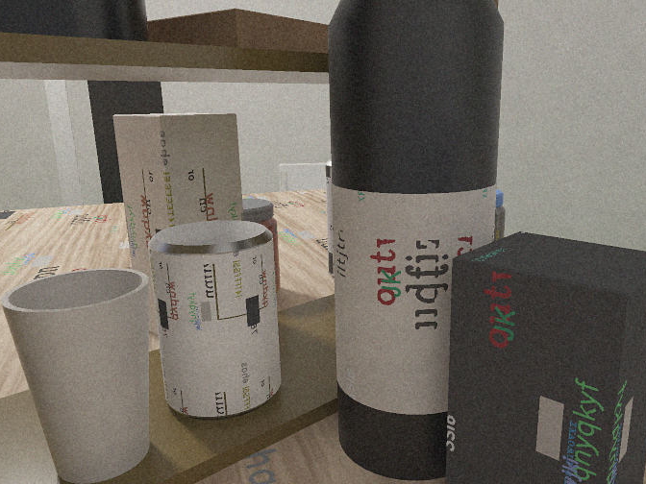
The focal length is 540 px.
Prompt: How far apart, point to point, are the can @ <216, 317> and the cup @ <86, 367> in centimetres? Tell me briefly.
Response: roughly 7.3 cm

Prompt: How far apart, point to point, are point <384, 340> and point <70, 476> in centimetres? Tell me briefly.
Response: roughly 17.3 cm

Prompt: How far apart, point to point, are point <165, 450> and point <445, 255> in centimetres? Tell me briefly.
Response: roughly 18.9 cm

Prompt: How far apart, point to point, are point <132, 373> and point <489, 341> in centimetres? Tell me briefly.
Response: roughly 17.7 cm

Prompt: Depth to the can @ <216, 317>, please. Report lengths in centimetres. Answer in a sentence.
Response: The camera is 31.4 cm from the can @ <216, 317>.

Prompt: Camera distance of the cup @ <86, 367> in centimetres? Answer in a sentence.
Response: The cup @ <86, 367> sits about 26.3 cm away.

